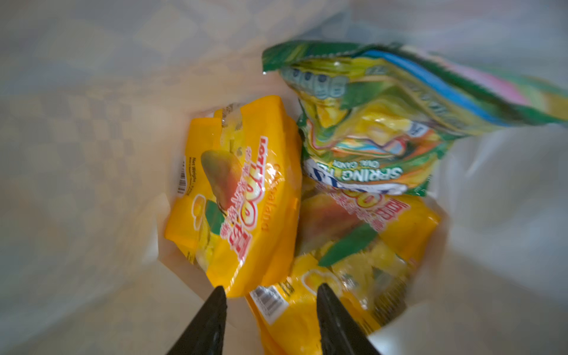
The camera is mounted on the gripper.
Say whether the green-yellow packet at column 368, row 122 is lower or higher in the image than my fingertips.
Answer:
The green-yellow packet at column 368, row 122 is higher in the image.
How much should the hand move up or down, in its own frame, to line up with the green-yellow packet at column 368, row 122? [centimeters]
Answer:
It's 6.0 cm up.
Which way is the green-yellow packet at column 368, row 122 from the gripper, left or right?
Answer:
It's right for the green-yellow packet at column 368, row 122.
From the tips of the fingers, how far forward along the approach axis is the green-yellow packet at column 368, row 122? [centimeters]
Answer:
Roughly 6.9 cm ahead of the tips.
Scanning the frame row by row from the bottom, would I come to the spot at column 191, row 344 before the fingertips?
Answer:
Yes.
